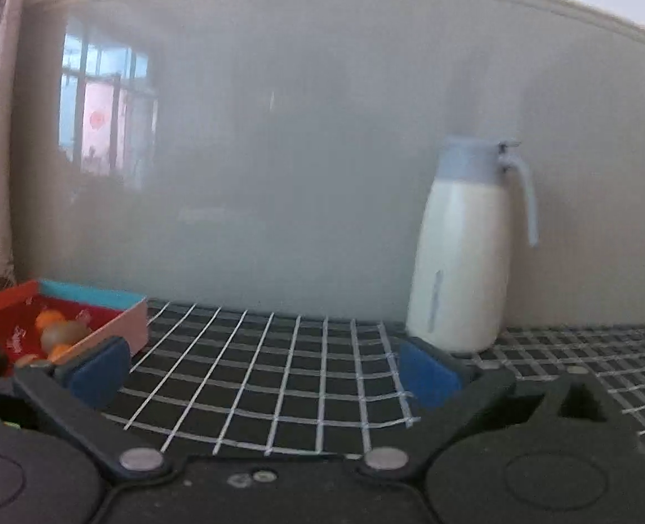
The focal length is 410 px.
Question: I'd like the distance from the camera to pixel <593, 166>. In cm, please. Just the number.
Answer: 58.6

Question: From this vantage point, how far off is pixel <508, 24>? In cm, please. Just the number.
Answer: 55.3

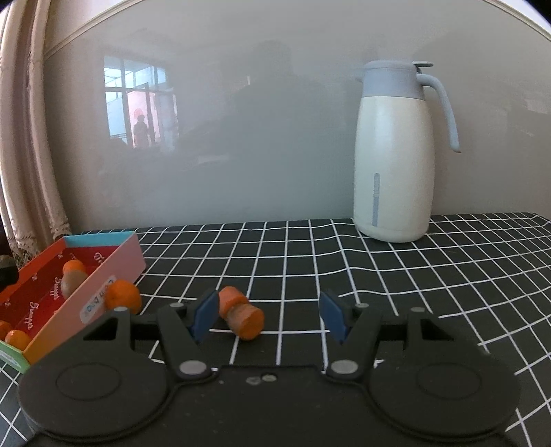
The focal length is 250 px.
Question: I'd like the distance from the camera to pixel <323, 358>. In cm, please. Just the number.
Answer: 19.2

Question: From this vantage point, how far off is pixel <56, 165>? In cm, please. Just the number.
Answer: 51.0

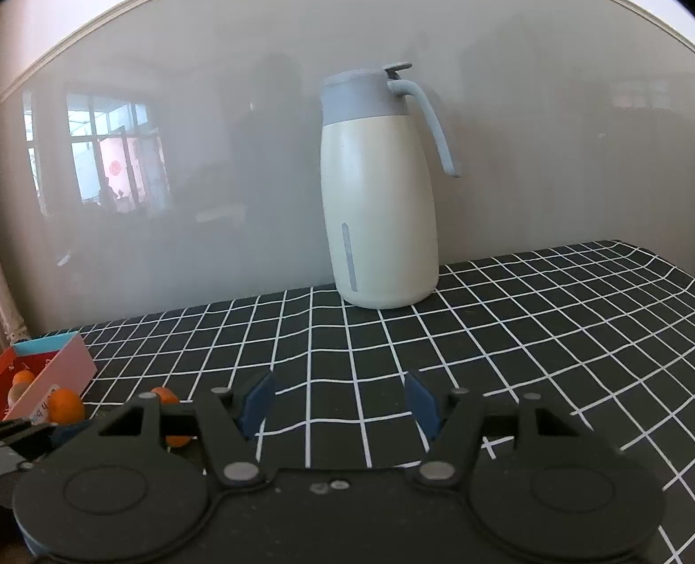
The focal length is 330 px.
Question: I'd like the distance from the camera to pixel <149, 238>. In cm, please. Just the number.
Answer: 46.0

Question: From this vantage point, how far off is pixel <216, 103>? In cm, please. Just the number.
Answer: 40.1

